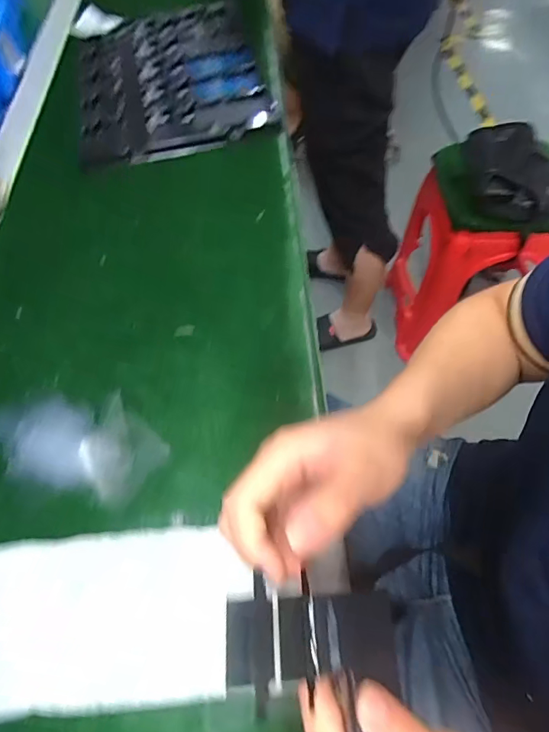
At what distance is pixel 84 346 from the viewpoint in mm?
359

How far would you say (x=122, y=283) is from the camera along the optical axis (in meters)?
0.40

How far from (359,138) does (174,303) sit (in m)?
0.55

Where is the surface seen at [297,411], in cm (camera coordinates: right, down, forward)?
(1.7, 3.4, 31.4)

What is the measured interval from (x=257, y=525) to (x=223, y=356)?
7.10 inches

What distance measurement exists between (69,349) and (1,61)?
441 millimetres

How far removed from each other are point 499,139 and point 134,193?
2.624 ft

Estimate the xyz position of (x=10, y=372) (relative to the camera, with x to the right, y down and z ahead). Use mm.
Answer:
(-209, 6, 352)

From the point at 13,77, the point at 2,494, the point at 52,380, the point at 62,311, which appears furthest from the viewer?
the point at 13,77

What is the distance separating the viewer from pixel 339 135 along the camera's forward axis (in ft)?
2.45

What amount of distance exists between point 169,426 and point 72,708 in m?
0.17

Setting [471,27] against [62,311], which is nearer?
[62,311]

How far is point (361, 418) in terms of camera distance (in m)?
0.22

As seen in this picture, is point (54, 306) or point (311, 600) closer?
point (311, 600)

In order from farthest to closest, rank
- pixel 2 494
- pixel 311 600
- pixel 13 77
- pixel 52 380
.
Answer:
1. pixel 13 77
2. pixel 52 380
3. pixel 2 494
4. pixel 311 600

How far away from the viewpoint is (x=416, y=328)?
109.5 centimetres

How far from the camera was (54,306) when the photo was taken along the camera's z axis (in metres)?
0.39

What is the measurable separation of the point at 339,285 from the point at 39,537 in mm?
1167

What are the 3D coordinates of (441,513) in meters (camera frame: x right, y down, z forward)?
(0.186, 0.165, 0.459)

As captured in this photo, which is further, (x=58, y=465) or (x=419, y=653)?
(x=419, y=653)

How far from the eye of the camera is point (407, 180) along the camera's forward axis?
1.69m

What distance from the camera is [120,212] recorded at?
45.1cm

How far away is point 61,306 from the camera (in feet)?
1.29
